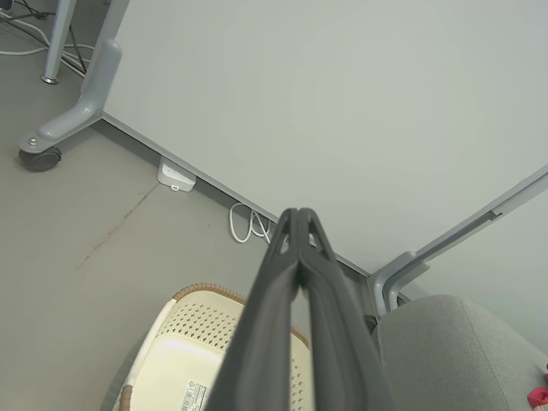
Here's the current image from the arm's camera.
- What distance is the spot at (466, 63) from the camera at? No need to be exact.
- roughly 51cm
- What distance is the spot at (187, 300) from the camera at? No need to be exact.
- roughly 46cm
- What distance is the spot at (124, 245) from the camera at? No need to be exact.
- roughly 60cm
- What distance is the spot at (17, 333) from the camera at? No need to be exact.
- roughly 42cm
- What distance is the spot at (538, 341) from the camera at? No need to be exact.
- roughly 106cm
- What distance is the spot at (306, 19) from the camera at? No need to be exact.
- roughly 52cm
